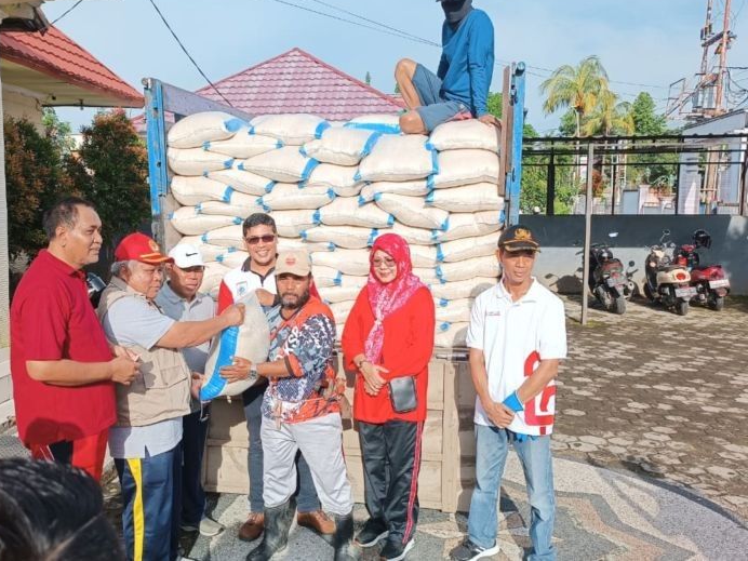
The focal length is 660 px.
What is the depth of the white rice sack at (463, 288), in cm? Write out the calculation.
Edge pixels: (431, 293), (496, 281)
Physical size ≈ 35.1 cm
Size in the image = √((496 − 431)² + (293 − 281)²) = 66 px
Depth = focal length × physical size ÷ size in the image = 660 × 35.1 ÷ 66 = 351.0 cm
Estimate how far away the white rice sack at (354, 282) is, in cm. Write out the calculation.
Edge pixels: (341, 282), (366, 282)
Physical size ≈ 14.2 cm
Size in the image = 366 − 341 = 25 px
Depth = focal length × physical size ÷ size in the image = 660 × 14.2 ÷ 25 = 374.9 cm
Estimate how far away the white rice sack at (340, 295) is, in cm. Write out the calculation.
Edge pixels: (320, 294), (361, 289)
Physical size ≈ 22.7 cm
Size in the image = √((361 − 320)² + (294 − 289)²) = 41 px
Depth = focal length × physical size ÷ size in the image = 660 × 22.7 ÷ 41 = 365.4 cm
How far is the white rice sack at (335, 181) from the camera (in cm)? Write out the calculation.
Edge pixels: (307, 179), (364, 184)
Physical size ≈ 31.9 cm
Size in the image = √((364 − 307)² + (184 − 179)²) = 57 px
Depth = focal length × physical size ÷ size in the image = 660 × 31.9 ÷ 57 = 369.4 cm
